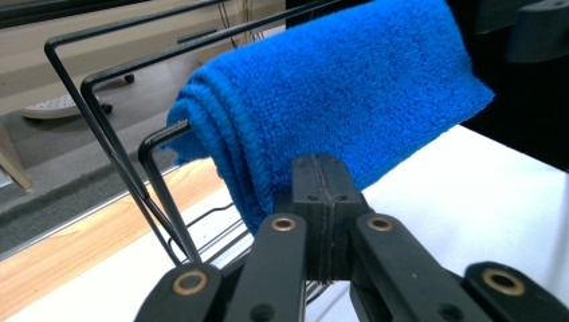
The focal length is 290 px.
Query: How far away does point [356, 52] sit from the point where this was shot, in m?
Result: about 0.130 m
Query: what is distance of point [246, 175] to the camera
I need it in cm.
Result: about 10.1 cm
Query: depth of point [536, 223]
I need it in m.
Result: about 0.379 m
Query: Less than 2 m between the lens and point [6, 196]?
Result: yes
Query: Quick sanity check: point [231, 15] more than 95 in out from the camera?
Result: no
